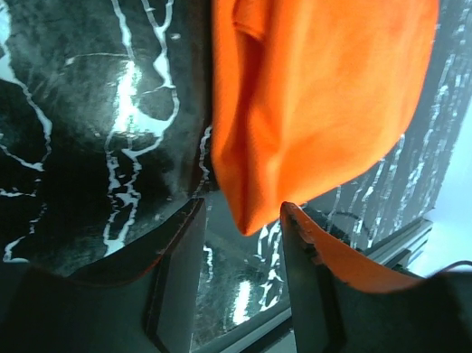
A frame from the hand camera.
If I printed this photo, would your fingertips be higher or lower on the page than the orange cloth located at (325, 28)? Lower.
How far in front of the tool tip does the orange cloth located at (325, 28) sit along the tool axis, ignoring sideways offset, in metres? 0.063 metres.
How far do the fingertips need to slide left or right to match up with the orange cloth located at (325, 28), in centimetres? Right 3.5 centimetres.
